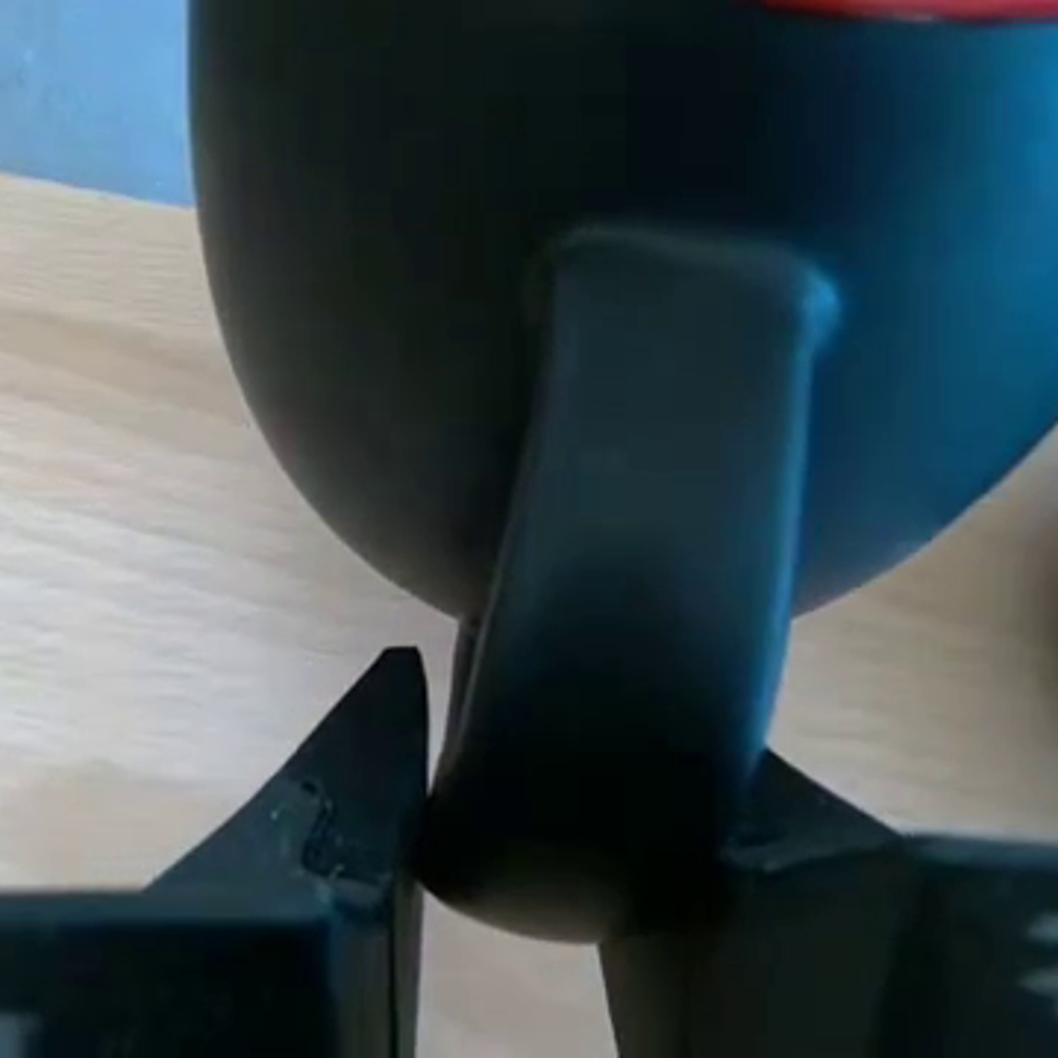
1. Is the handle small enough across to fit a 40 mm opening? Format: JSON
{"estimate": true}
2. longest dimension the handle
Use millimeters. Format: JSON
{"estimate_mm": 52}
